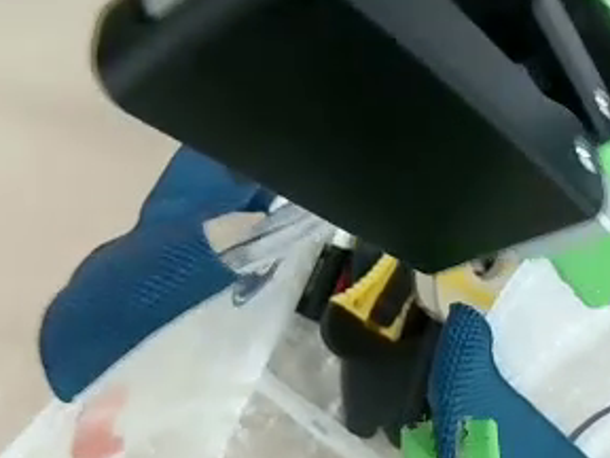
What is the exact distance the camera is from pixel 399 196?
85 mm

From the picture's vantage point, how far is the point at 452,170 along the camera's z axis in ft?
0.27

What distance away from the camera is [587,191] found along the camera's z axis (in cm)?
9.1

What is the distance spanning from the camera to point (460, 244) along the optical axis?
94mm

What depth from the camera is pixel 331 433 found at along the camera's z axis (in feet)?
1.29

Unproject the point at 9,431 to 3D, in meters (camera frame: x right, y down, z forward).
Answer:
(-0.171, 0.110, 0.406)

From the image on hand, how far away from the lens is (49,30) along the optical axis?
421 millimetres

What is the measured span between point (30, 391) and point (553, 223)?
0.38m

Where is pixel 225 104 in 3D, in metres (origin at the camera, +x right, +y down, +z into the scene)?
(-0.008, -0.012, 0.073)

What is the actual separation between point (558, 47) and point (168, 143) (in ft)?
1.09

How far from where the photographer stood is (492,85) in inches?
3.07

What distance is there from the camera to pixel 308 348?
396 mm

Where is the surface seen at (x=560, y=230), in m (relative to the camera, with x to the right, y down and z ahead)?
(0.032, 0.000, 0.093)

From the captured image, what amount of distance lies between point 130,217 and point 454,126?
1.148ft

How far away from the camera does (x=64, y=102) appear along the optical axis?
41.7cm
